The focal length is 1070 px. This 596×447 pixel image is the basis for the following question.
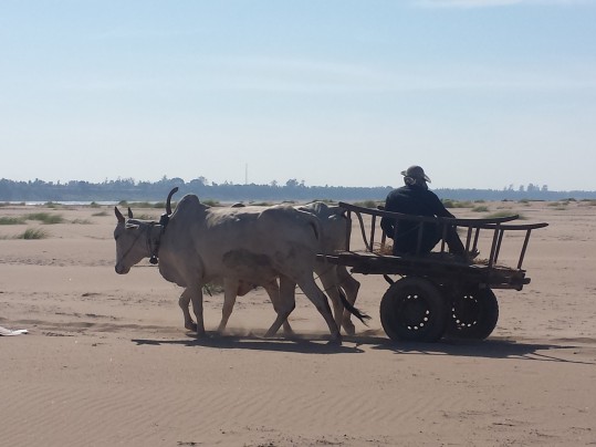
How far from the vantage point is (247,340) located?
46.0 feet

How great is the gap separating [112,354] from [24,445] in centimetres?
348

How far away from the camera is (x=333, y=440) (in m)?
8.58

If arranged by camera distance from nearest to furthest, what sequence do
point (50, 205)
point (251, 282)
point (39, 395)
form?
1. point (39, 395)
2. point (251, 282)
3. point (50, 205)

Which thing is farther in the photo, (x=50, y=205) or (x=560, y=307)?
(x=50, y=205)

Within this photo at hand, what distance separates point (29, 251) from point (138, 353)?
610 inches

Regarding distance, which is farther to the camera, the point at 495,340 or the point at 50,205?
the point at 50,205

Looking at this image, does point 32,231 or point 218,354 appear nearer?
point 218,354

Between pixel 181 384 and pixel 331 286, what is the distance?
4.80 meters

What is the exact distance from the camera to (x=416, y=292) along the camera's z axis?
13.2 metres

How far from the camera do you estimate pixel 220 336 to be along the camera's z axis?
47.1 ft

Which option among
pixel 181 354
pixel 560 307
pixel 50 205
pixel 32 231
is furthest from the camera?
pixel 50 205

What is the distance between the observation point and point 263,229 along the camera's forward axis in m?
13.9

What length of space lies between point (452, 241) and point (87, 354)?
4.71 m

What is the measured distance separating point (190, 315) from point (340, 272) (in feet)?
7.37

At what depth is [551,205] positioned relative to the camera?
2896 inches

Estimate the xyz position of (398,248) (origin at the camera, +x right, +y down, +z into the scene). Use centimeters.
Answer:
(128, 32, 1365)

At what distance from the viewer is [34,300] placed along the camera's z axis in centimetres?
1823

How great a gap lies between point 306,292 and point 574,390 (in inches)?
169

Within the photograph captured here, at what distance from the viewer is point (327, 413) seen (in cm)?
941

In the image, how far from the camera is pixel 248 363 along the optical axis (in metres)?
11.6

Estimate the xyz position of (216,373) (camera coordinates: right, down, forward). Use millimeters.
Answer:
(-839, 1537, 10997)

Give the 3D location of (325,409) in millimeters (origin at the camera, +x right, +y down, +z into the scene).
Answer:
(245, 1652, 9509)
